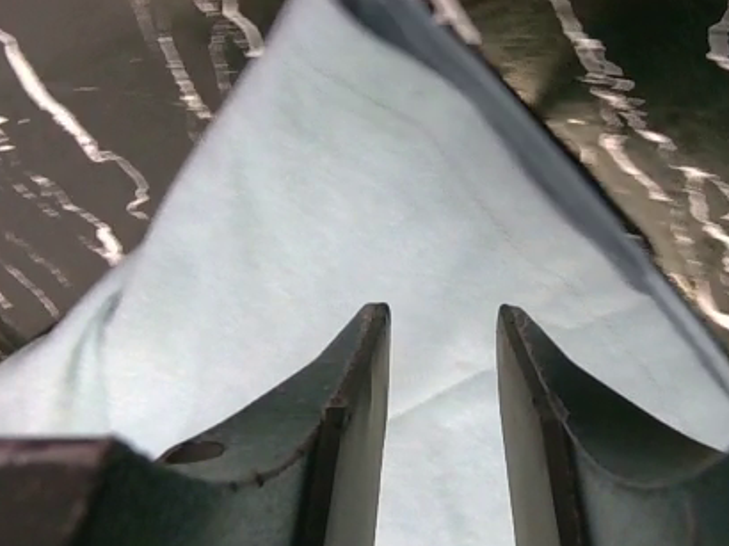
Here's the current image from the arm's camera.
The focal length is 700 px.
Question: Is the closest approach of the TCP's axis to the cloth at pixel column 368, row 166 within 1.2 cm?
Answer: no

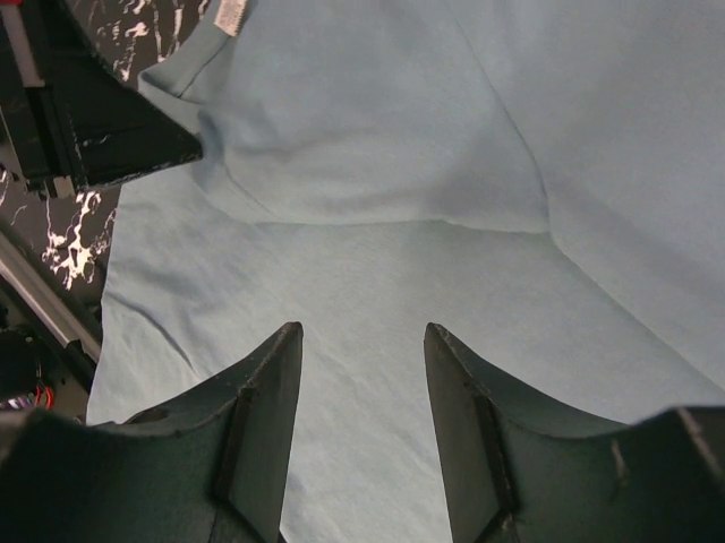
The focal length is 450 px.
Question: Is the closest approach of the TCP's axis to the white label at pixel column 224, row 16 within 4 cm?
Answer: no

